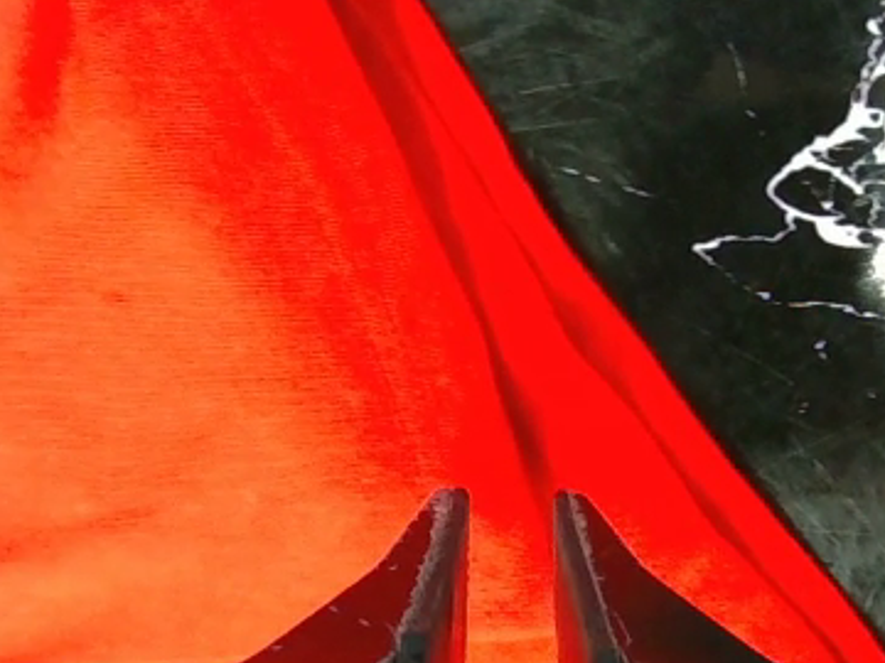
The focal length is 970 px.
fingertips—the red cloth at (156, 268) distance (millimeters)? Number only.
71
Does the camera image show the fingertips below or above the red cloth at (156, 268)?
below
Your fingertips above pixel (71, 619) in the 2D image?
yes
